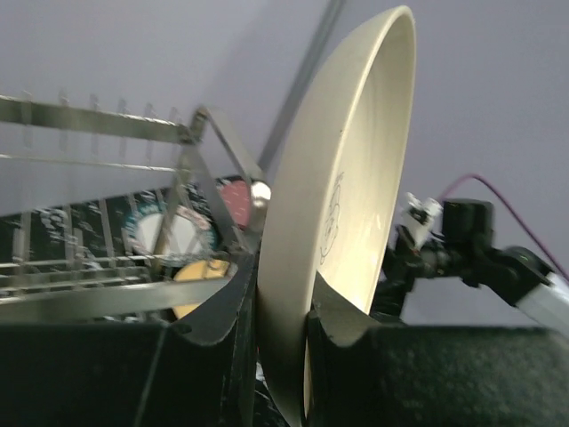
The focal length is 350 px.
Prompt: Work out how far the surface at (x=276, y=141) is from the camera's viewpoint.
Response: The depth is 108.5 centimetres.

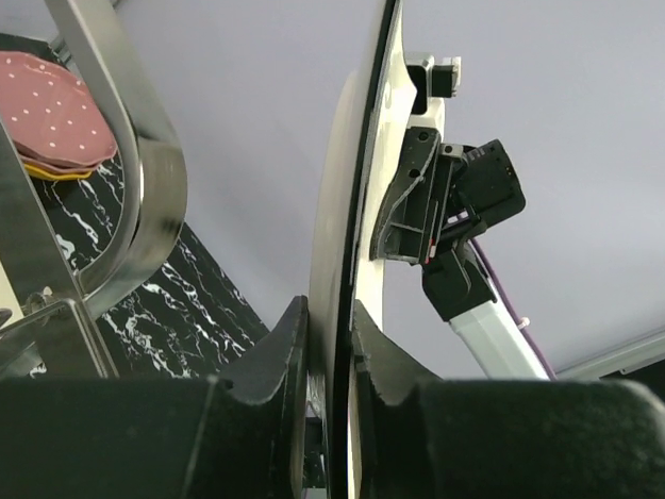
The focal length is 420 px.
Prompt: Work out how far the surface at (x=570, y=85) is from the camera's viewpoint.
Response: The depth is 63.5 centimetres.

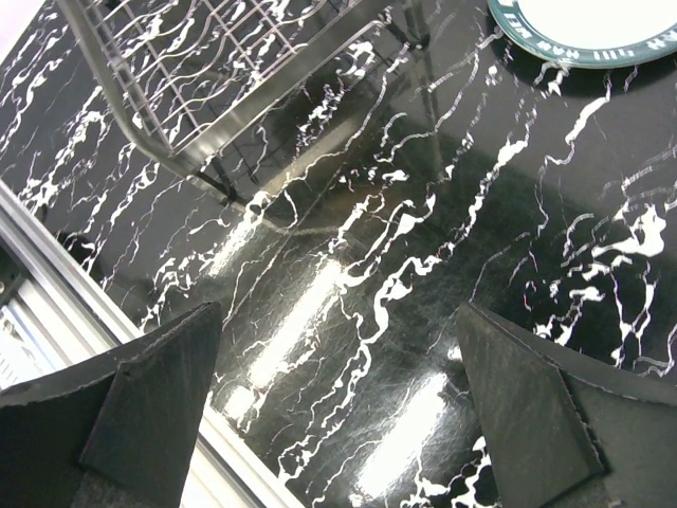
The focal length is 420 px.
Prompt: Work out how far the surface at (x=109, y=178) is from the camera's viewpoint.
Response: The depth is 51.1 centimetres.

